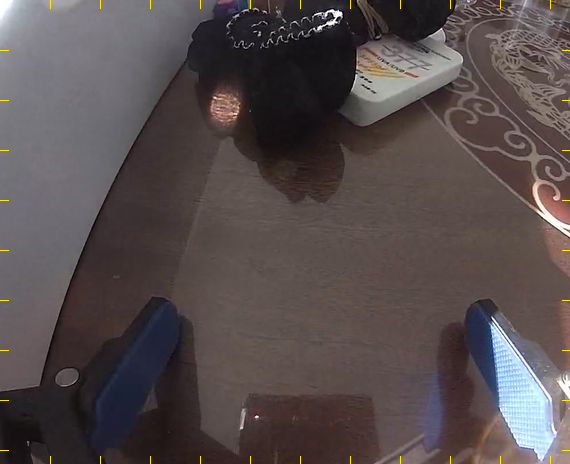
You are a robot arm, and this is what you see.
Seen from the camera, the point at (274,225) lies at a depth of 0.140 meters.
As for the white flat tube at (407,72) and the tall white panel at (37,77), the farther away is the white flat tube.
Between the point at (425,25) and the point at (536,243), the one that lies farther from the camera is the point at (425,25).
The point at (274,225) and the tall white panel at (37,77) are 0.106 meters apart.
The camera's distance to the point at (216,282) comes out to 0.129 meters.
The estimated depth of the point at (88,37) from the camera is 0.110 meters.
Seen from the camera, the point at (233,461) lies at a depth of 0.096 meters.
